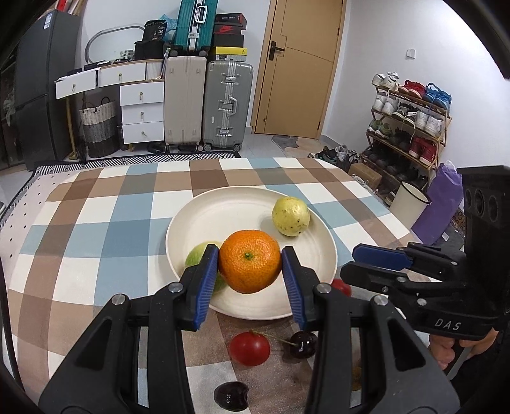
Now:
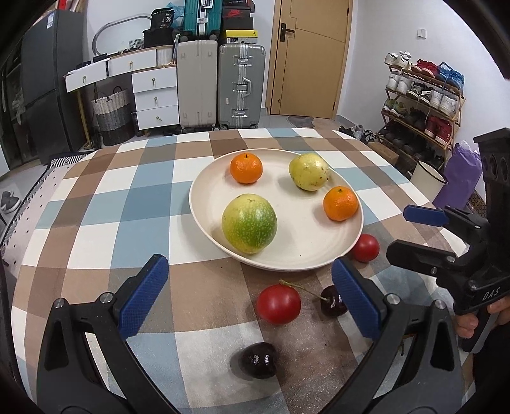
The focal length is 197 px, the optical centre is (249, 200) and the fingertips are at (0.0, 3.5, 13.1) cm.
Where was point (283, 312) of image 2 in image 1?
[253, 356]
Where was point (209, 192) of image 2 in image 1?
[186, 233]
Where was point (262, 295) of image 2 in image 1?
[233, 342]
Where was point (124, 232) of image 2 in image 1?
[105, 269]
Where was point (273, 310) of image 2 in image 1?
[244, 355]
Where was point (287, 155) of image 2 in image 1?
[267, 193]
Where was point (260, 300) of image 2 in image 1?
[232, 347]
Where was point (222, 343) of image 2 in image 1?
[199, 380]
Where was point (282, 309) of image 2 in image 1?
[253, 353]
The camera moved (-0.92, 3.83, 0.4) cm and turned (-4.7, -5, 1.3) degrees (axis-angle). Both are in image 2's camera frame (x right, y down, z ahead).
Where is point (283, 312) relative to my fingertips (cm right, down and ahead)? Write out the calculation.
In image 1: (253, 356)
Lens distortion: too large to triangulate
Depth by eye ≈ 13.4 cm
Right of the camera ≈ 2.7 cm
Down from the camera ≈ 8.8 cm
From the fingertips = (right, down, depth) − fingertips = (2.7, 8.8, 13.4) − (0.0, 3.5, 13.1) = (2.7, 5.3, 0.3) cm
Between the fingers? no
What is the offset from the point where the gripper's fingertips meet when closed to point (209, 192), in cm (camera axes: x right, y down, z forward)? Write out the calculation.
In image 1: (186, 233)
Lens distortion: too large to triangulate
Depth by eye ≈ 27.5 cm
Right of the camera = (x − centre x) × depth / focal length = (209 − 249) × 27.5 / 197 = -5.6 cm
Down from the camera = (y − centre y) × depth / focal length = (192 − 200) × 27.5 / 197 = -1.1 cm
From the fingertips = (right, down, depth) − fingertips = (-5.6, -1.1, 27.5) − (0.0, 3.5, 13.1) = (-5.6, -4.6, 14.4) cm
Between the fingers? no
